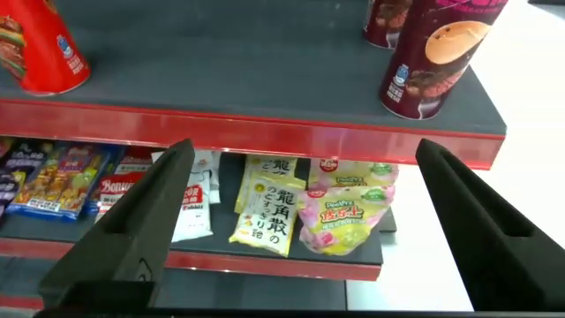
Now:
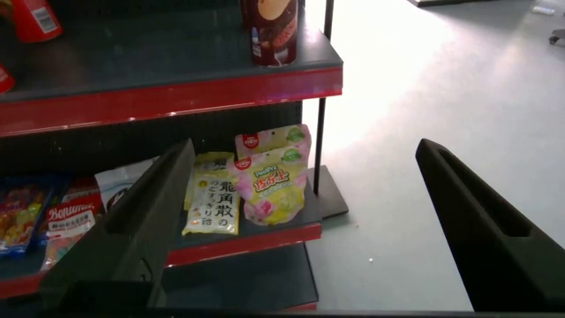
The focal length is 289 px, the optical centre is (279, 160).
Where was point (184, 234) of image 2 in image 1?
[230, 241]
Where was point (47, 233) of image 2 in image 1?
[98, 203]
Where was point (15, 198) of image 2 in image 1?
[74, 158]
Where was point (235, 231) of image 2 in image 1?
[285, 252]
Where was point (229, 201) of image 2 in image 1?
[285, 216]
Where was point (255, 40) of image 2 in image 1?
[399, 81]
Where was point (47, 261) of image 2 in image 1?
hidden
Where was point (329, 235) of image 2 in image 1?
hidden
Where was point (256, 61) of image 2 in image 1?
[387, 104]
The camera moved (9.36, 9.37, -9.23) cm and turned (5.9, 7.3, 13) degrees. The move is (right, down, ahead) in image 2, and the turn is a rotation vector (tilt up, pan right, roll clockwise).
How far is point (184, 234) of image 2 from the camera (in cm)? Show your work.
In image 1: (230, 241)
Lens distortion: small
Corrected for the turn = (230, 241) rotated by (-5.9, -7.3, -13) degrees = (213, 291)
Parallax in y = 291 - 234 = 57 px
Pixels from centre = 291 - 160 = 131 px
Depth = (focal length * move down - pixels from centre * move ahead) / parallax = (289 * 9.37 - 131 * (-9.23)) / 57 = (2707.93 - (-1209.13)) / 57 = 3917.06 / 57 = 68.7 cm
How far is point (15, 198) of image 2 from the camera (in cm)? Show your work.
In image 1: (74, 158)
Lens distortion: small
Corrected for the turn = (74, 158) rotated by (-5.9, -7.3, -13) degrees = (19, 246)
Parallax in y = 246 - 198 = 48 px
Pixels from centre = 246 - 160 = 86 px
Depth = (focal length * move down - pixels from centre * move ahead) / parallax = (289 * 9.37 - 86 * (-9.23)) / 48 = (2707.93 - (-793.78)) / 48 = 3501.71 / 48 = 73.0 cm
